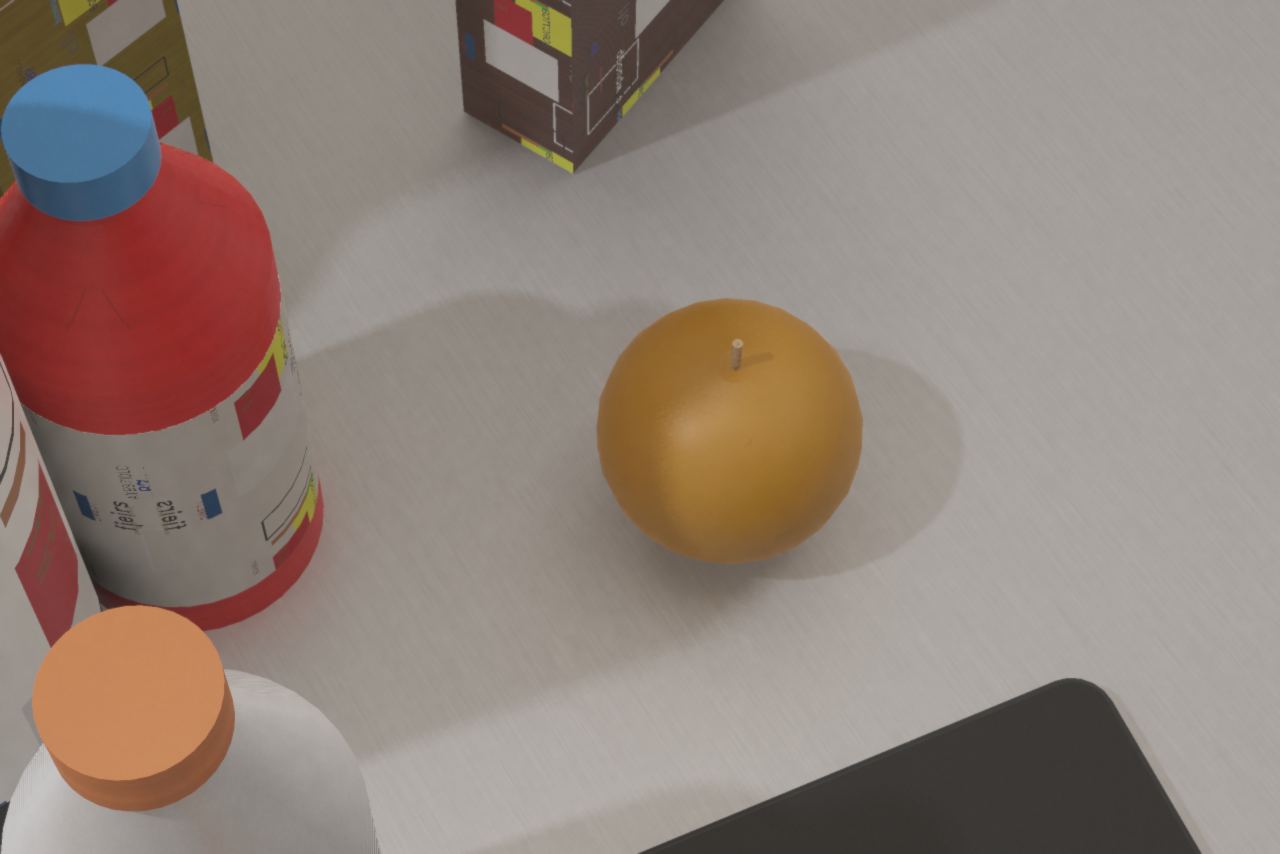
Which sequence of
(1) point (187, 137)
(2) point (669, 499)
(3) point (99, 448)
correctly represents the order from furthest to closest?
(1) point (187, 137) > (2) point (669, 499) > (3) point (99, 448)

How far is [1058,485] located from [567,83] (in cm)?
17.1

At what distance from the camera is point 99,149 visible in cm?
47.9

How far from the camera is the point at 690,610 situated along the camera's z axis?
61.4 centimetres

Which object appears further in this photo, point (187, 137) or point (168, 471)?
point (187, 137)

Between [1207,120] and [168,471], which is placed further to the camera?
[1207,120]

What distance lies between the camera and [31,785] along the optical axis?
41.7 cm

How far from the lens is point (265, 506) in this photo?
1.887 ft

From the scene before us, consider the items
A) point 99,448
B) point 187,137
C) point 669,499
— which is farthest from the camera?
point 187,137

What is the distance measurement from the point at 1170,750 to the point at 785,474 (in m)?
0.121

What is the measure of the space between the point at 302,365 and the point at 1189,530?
241 millimetres

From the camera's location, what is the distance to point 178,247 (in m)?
0.502

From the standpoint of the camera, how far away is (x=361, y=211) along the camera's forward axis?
0.676m

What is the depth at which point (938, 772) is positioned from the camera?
58.4 centimetres

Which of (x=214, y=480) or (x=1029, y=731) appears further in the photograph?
(x=1029, y=731)

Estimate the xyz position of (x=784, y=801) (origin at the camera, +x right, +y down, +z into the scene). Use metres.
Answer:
(0.035, 0.091, 0.579)

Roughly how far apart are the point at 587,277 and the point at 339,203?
75mm

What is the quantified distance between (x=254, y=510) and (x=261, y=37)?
19.2cm

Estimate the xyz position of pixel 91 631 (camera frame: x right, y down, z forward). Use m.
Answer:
(-0.087, 0.033, 0.381)

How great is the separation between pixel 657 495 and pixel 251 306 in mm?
117

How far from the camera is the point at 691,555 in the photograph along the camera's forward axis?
598mm

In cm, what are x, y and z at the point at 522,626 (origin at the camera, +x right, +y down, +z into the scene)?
(-3.0, 5.1, 61.1)

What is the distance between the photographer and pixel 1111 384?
0.651 meters
